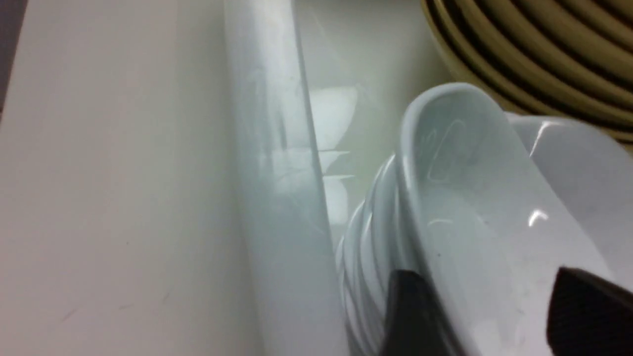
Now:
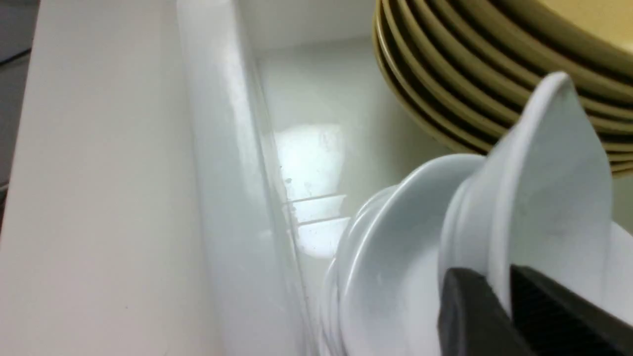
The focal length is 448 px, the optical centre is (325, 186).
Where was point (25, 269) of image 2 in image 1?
[9, 189]
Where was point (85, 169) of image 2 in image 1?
[84, 91]
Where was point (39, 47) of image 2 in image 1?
out of view
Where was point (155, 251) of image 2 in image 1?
[155, 186]
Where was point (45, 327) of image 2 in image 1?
[27, 252]
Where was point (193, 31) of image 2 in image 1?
out of view
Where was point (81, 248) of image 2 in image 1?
[74, 174]
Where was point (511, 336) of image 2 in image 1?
on the gripper
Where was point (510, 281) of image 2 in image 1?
on the gripper
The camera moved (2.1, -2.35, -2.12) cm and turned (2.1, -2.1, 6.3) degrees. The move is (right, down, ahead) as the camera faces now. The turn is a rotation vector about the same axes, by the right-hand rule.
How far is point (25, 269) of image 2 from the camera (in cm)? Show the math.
Same point in image 1: (9, 189)
Lens distortion: small
Without the rotation = (9, 189) rotated by (-2.1, 2.1, -6.3) degrees = (35, 238)
Shift in y = 238 − 269 = -31 px
Pixels from centre = 238 − 186 = 52 px
Depth = (focal length × move down − pixels from centre × move ahead) / shift = (448 × (-2.35) − 52 × (-2.12)) / (-31) = (-1052.8 − (-110.24)) / (-31) = -942.56 / (-31) = 30.4 cm
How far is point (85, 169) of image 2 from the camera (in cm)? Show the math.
Same point in image 1: (84, 91)
Lens distortion: small
Without the rotation = (84, 91) rotated by (-2.1, 2.1, -6.3) degrees = (98, 135)
Shift in y = 135 − 169 = -34 px
Pixels from centre = 135 − 186 = -51 px
Depth = (focal length × move down − pixels from centre × move ahead) / shift = (448 × (-2.35) − (-51) × (-2.12)) / (-34) = (-1052.8 − 108.12) / (-34) = -1160.92 / (-34) = 34.1 cm
